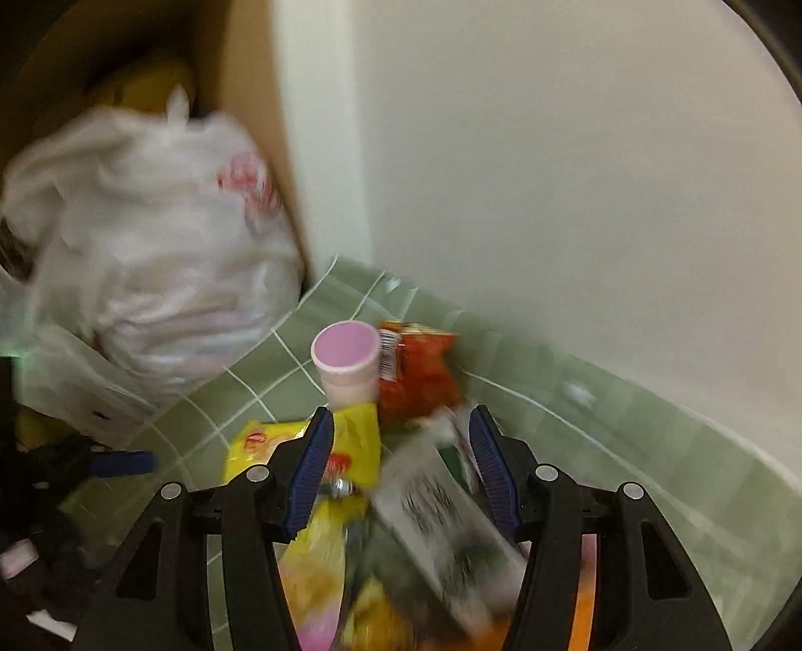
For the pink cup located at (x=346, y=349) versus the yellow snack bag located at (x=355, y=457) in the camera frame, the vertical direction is up.
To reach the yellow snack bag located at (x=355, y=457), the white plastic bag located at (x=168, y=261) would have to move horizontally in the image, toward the right.
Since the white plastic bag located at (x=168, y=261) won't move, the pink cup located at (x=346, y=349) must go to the left in the image to meet it.
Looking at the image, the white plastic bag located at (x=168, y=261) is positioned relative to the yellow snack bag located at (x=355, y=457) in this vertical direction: up.
